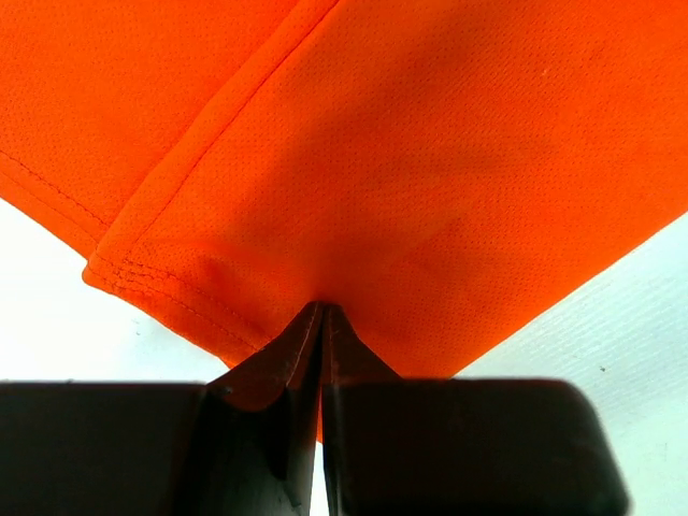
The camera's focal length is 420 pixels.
The forward offset of the cloth at pixel (x=409, y=161) from the gripper's fingertips along the gripper's axis is 0.016m.
The lateral move that lines the hand up with the cloth at pixel (x=409, y=161) is 0.024m right.
